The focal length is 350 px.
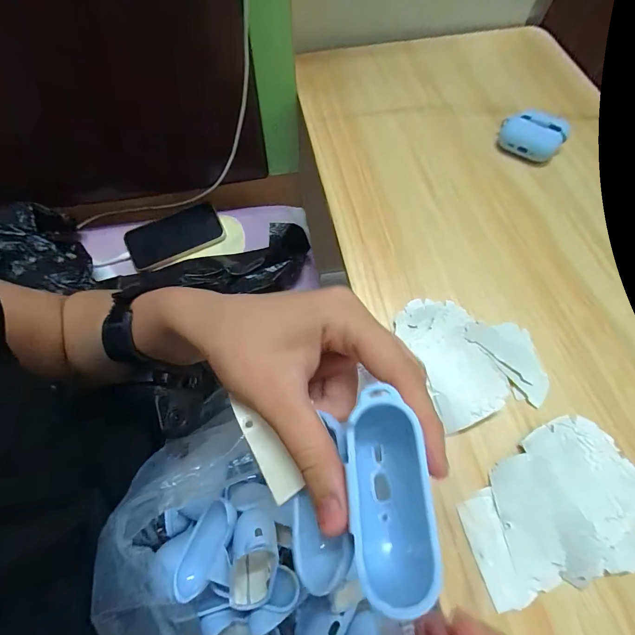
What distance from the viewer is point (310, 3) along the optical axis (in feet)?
1.62

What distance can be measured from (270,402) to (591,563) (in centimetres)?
26.6

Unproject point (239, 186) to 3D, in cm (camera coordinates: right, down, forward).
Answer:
(-12.8, -21.6, 56.9)

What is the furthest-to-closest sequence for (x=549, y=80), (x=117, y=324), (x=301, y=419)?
1. (x=549, y=80)
2. (x=117, y=324)
3. (x=301, y=419)

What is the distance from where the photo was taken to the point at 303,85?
518mm

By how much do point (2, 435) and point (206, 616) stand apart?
7.75 inches

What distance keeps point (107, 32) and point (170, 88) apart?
6.0cm

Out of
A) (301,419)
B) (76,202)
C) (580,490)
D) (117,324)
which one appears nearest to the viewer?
(301,419)

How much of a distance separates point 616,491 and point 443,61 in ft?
1.89

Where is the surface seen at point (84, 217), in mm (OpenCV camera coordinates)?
(-370, -159, 548)

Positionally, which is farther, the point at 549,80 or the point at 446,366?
the point at 549,80

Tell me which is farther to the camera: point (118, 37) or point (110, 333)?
point (110, 333)

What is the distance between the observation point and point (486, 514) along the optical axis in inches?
10.23

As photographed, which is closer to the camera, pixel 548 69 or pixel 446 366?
pixel 446 366

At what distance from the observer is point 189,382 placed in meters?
0.25

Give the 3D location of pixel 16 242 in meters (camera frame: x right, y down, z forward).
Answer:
(-0.401, -0.100, 0.459)

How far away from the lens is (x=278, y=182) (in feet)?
1.89

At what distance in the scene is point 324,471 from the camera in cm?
12.9

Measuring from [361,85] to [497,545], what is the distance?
57.2 cm

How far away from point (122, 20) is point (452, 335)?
28.7 cm

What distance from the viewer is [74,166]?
0.43m

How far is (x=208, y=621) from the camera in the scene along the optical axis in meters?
0.25

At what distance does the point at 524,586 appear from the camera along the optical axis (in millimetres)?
241
